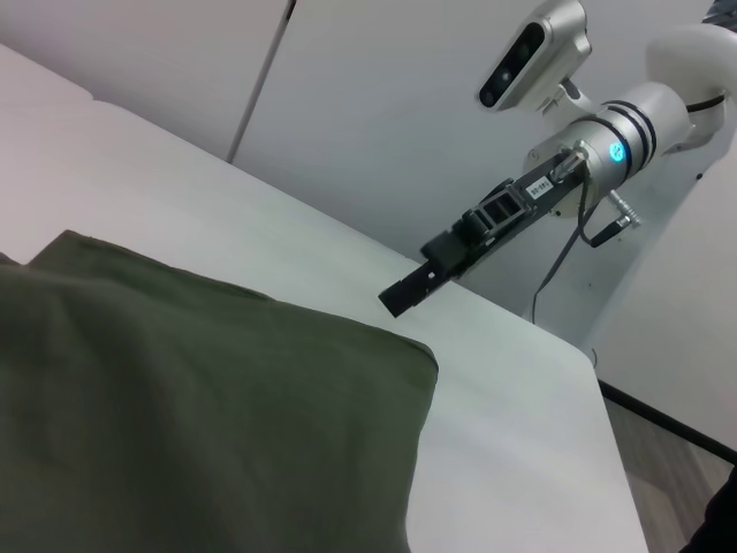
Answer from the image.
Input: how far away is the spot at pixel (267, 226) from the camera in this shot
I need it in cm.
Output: 65
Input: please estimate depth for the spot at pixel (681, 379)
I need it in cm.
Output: 239
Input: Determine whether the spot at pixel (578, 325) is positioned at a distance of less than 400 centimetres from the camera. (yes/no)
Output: Yes
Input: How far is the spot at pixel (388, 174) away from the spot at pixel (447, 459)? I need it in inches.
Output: 17
